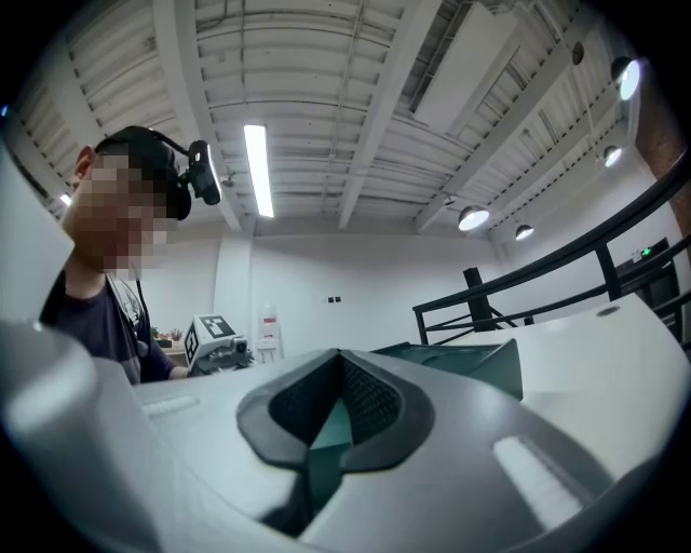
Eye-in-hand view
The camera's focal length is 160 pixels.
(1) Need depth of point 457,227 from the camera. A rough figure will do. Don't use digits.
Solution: three hundred seventy-seven centimetres
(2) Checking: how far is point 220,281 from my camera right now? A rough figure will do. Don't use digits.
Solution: two hundred thirty-one centimetres
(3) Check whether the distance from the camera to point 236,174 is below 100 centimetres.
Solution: no
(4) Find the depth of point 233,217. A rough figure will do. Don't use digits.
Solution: two hundred thirty-two centimetres
